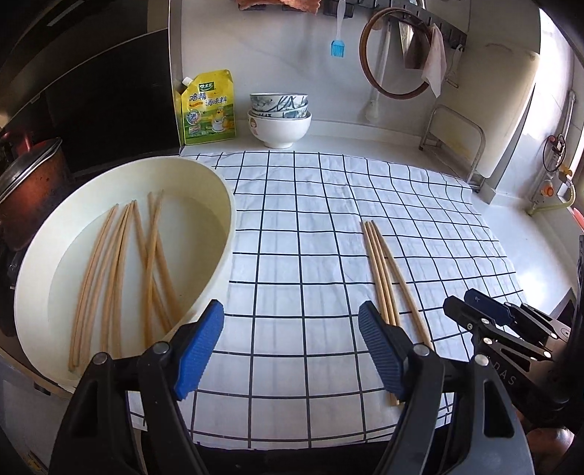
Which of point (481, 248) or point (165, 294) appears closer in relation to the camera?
point (165, 294)

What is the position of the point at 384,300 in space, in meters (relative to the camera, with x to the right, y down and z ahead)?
(0.099, 0.066, 0.222)

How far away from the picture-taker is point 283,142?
44.1 centimetres

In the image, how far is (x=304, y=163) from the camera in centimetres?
39.9

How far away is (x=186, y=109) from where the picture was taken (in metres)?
0.42

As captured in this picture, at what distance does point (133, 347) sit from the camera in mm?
143

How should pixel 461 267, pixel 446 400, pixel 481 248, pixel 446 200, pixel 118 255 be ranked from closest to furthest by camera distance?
pixel 446 400, pixel 118 255, pixel 461 267, pixel 481 248, pixel 446 200

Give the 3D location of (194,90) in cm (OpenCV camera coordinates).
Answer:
(-22.2, -33.8, 40.6)

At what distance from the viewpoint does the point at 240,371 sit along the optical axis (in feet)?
0.55

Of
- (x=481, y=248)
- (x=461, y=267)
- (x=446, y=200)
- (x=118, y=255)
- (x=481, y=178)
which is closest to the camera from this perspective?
(x=118, y=255)

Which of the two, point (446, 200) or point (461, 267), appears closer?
point (461, 267)

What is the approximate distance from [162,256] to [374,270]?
0.24 meters

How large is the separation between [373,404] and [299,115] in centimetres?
46.3

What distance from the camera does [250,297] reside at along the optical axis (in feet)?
0.72

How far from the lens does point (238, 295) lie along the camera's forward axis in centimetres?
22.1

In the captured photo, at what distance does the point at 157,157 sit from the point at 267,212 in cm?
17.4

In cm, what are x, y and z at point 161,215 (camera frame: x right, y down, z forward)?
(-16.7, -3.0, 25.7)

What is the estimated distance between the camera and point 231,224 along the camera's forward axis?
0.17 meters

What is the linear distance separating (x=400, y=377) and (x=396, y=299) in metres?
0.19

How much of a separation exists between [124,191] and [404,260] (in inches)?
15.94

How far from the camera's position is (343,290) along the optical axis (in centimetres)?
23.2

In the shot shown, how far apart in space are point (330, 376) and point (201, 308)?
0.409 ft

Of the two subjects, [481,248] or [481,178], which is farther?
[481,178]
